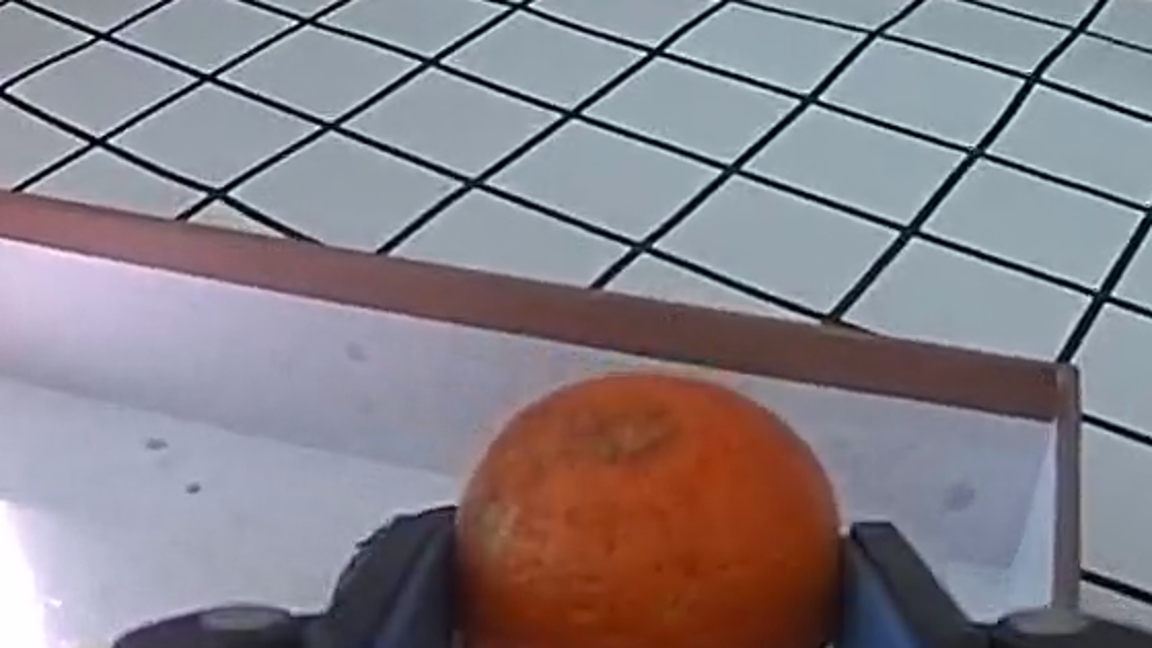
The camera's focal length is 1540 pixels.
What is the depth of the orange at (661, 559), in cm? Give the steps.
True size: about 3.4 cm
Endpoints: (457, 559), (840, 559)
Size in the image = 840 - 457 = 383 px
Distance from the camera = focal length * true size / size in the image = 1540 * 3.4 / 383 = 13.7 cm
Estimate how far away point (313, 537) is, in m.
0.259
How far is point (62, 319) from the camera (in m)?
0.277
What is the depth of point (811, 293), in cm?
32.8
